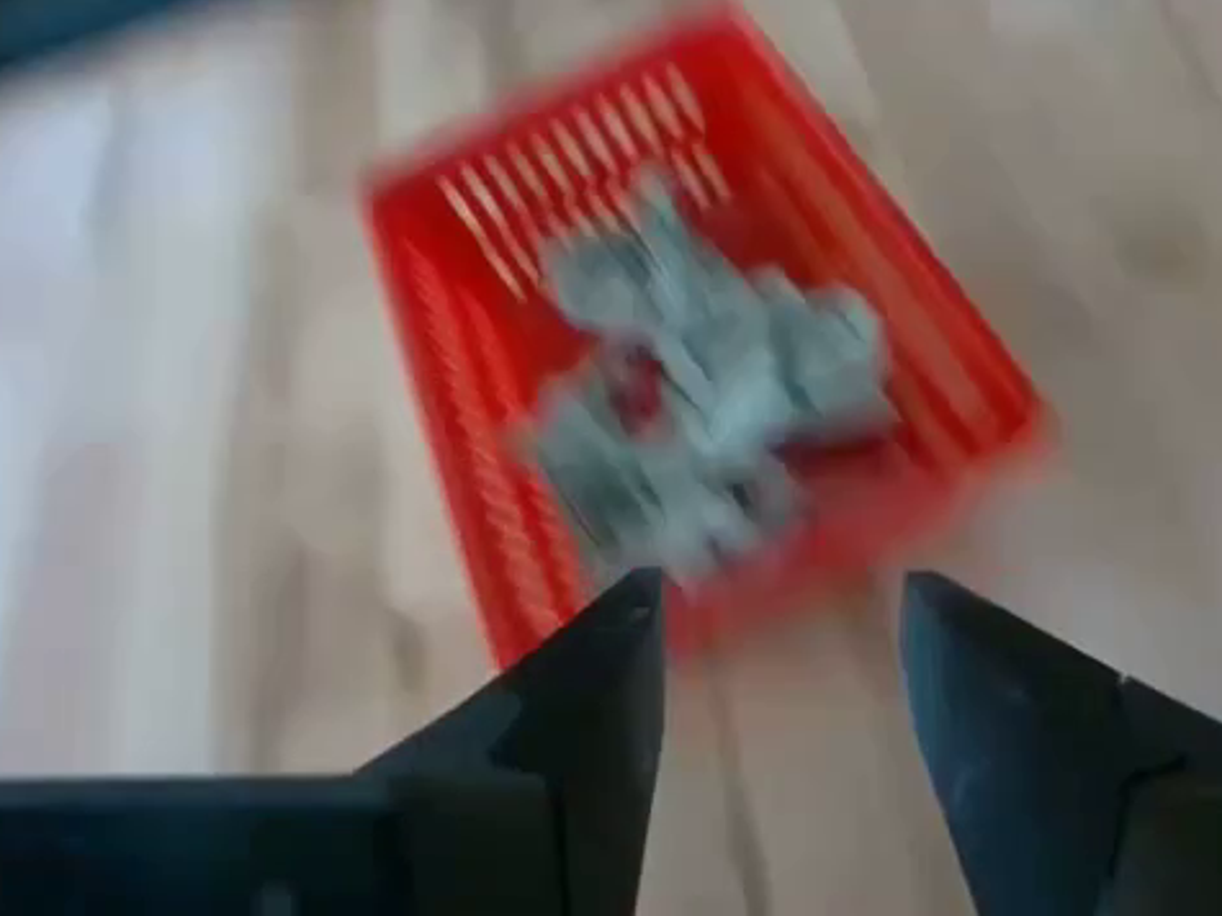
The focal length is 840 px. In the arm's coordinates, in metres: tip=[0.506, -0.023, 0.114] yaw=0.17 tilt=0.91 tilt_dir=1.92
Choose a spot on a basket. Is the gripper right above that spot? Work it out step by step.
Basket: pixel (459, 479)
Where the gripper would land: (851, 754)
Gap right in the picture ≈ -0.071 m
Gap up in the picture ≈ 0.047 m
Picture right, in the arm's axes = (cos(yaw), sin(yaw)) = (cos(0.17), sin(0.17)) = (0.986, 0.169)
Picture up, in the arm's axes = (-sin(yaw), cos(yaw)) = (-0.169, 0.986)
Move = gap right × picture right + gap up × picture up = -0.071 × (0.986, 0.169) + 0.047 × (-0.169, 0.986) = (-0.078, 0.034) m
New position = tip + move = (0.506, -0.023) + (-0.078, 0.034) = (0.428, 0.011) m
Distance to move = √((-0.078)² + 0.034²) = 0.085 m
Lined up (within 0.02 m)? 0.085 ≥ 0.02, so no
